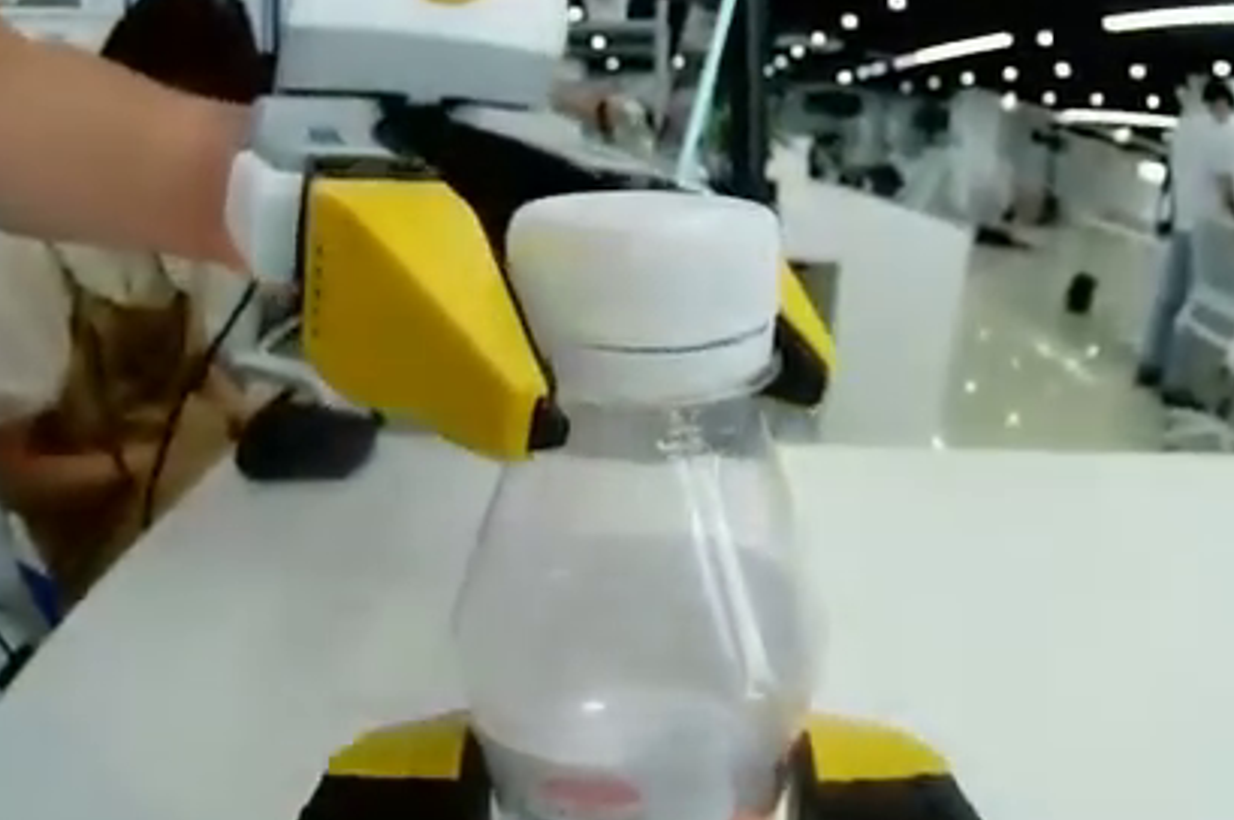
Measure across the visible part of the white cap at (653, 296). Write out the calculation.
Actual size: about 3.0 cm
Edge pixels: (517, 296), (776, 296)
Size in pixels = 776 - 517 = 259 px
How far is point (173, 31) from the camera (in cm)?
44.2
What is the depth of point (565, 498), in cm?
7.9
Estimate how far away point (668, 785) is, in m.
0.080
